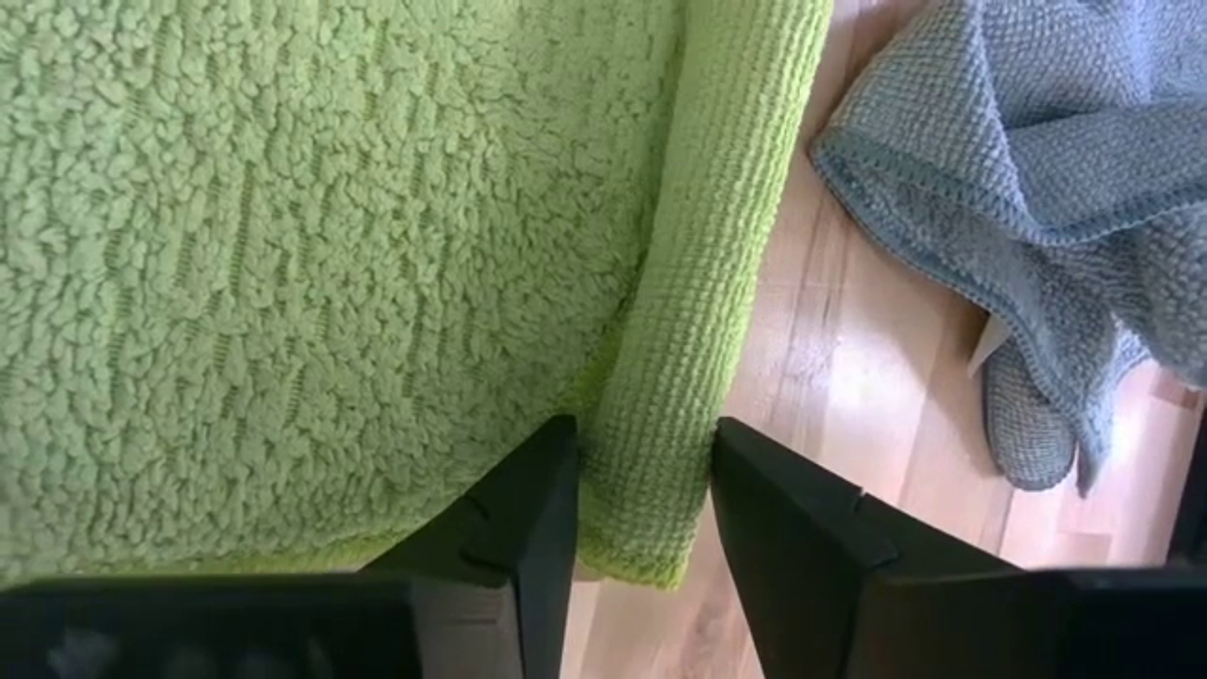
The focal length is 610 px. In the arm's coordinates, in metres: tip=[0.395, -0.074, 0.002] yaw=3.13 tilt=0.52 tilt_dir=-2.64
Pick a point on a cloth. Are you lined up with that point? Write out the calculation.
Cloth: pixel (387, 215)
Spot straight below the gripper: (666, 445)
Error right in the image ≈ -0.044 m
Error up in the image ≈ 0.039 m
Image right, in the arm's axes = (cos(yaw), sin(yaw)) = (cos(3.13), sin(3.13)) = (-1.000, 0.012)
Image up, in the arm's axes = (-sin(yaw), cos(yaw)) = (-0.012, -1.000)
Move = error right × image right + error up × image up = -0.044 × (-1.000, 0.012) + 0.039 × (-0.012, -1.000) = (0.044, -0.040) m
Target = tip + move = (0.395, -0.074) + (0.044, -0.040) = (0.439, -0.114) m
Distance to move = √(0.044² + (-0.040)²) = 0.059 m
Lined up (within 0.02 m)? 0.059 ≥ 0.02, so no
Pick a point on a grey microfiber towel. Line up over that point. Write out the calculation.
Grey microfiber towel: pixel (1062, 78)
Spot straight below the gripper: (666, 445)
Error right in the image ≈ 0.105 m
Error up in the image ≈ 0.076 m
Image right, in the arm's axes = (cos(yaw), sin(yaw)) = (cos(3.13), sin(3.13)) = (-1.000, 0.012)
Image up, in the arm's axes = (-sin(yaw), cos(yaw)) = (-0.012, -1.000)
Move = error right × image right + error up × image up = 0.105 × (-1.000, 0.012) + 0.076 × (-0.012, -1.000) = (-0.106, -0.075) m
Target = tip + move = (0.395, -0.074) + (-0.106, -0.075) = (0.289, -0.149) m
Distance to move = √((-0.106)² + (-0.075)²) = 0.130 m
Lined up already (within 0.02 m)? 0.130 ≥ 0.02, so no
